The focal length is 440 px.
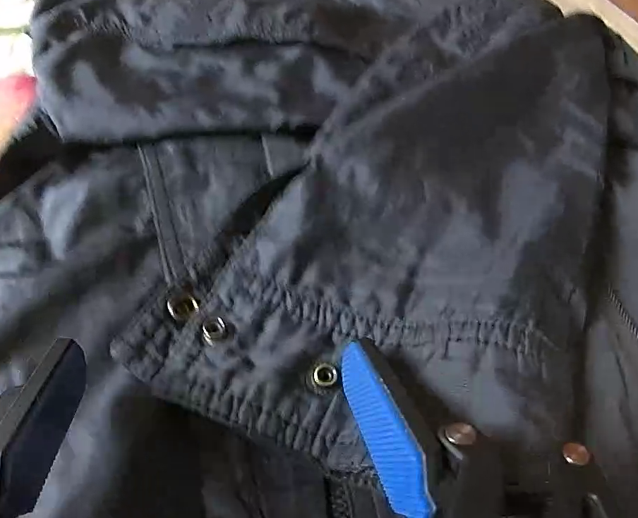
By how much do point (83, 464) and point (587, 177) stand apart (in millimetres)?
218

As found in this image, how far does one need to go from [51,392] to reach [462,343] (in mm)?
110

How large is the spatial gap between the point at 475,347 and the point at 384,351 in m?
0.028

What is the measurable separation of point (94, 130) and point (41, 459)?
0.538 feet

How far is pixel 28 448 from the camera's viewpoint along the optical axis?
6.4 cm

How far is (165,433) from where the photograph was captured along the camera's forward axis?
10.8 cm

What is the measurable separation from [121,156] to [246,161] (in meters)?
0.060

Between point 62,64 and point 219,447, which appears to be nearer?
point 219,447

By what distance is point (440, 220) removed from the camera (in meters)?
0.152

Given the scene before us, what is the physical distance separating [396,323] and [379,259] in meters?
0.023

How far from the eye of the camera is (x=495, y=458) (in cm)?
7.2

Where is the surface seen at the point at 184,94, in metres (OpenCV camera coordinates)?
(-0.068, -0.086, 0.209)

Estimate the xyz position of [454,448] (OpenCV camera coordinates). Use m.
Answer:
(0.028, 0.036, 0.075)

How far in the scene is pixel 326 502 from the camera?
0.105 meters

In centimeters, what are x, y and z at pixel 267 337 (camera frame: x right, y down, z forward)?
(-1.4, 2.3, 12.5)

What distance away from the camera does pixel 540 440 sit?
10.4 cm

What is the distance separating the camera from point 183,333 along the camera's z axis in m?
0.121

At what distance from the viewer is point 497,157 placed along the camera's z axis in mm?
174

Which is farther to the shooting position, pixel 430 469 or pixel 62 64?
pixel 62 64

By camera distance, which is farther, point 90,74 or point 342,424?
point 90,74

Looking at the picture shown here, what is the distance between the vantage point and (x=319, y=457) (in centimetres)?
10.8

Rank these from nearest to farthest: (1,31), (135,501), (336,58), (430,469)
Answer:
(430,469)
(135,501)
(336,58)
(1,31)

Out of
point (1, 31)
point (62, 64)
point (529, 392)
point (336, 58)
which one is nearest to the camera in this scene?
point (529, 392)
